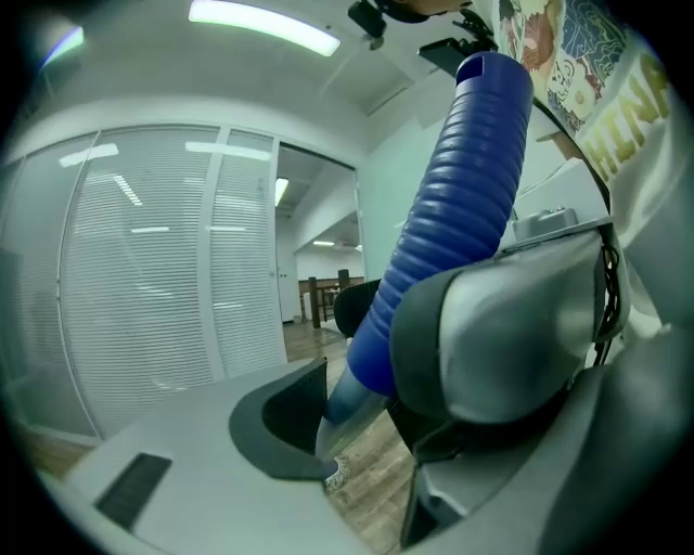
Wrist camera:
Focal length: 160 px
How far back from the lens is the spot at (269, 287)? Tell me briefly.
Maybe 109 centimeters.
Tell me if the spot at (304, 157) is farther away than the spot at (245, 255). Reply YES or NO.
YES
Need depth of the spot at (323, 183) from the camera. Tell me briefly.
321 centimeters from the camera.
How much extra depth does the spot at (394, 231) have over the spot at (233, 182)? Tell me briefly.
Looks like 43 centimeters.
Estimate the real-world distance between the spot at (394, 231) and the spot at (233, 182). Tell me briefly.
Just about 134 centimeters.
Tell me how far into the scene the spot at (360, 159) sits, measured from the camera. Tell me briefly.
Close to 173 centimeters.
